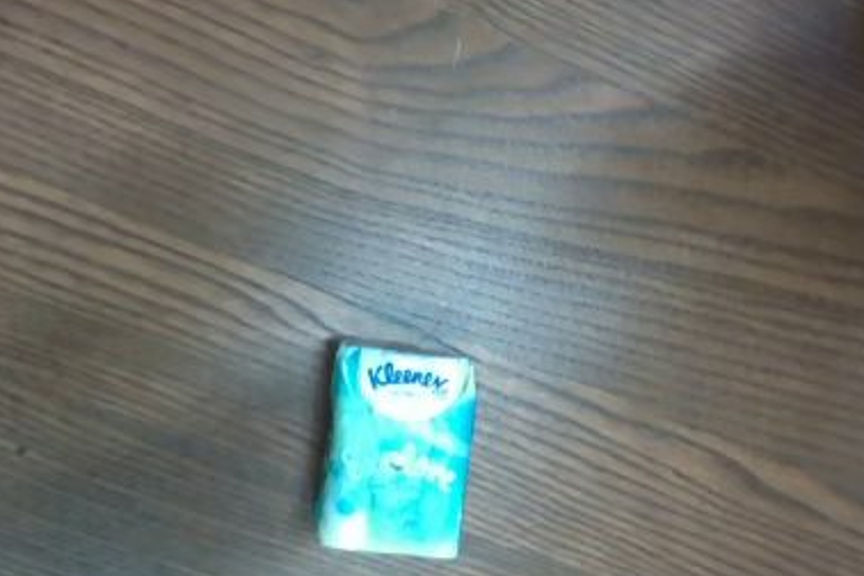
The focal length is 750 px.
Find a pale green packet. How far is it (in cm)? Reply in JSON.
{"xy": [403, 392], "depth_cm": 26.8}
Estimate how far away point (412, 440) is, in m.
0.27
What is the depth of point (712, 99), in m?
0.31
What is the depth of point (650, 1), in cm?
30.1
